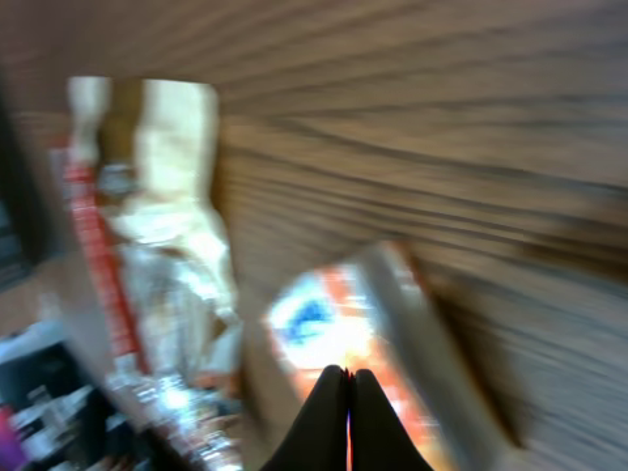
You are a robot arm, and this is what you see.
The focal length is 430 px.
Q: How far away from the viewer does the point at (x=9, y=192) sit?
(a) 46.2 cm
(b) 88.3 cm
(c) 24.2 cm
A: a
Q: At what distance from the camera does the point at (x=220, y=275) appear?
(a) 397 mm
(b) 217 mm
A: b
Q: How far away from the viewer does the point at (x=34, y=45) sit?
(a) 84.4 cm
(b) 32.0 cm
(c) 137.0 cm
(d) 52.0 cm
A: b
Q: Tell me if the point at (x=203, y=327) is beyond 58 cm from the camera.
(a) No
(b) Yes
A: a
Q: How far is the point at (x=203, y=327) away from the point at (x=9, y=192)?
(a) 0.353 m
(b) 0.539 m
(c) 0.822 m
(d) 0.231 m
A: a
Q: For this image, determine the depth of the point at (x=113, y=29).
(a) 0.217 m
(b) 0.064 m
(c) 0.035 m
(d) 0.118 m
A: a
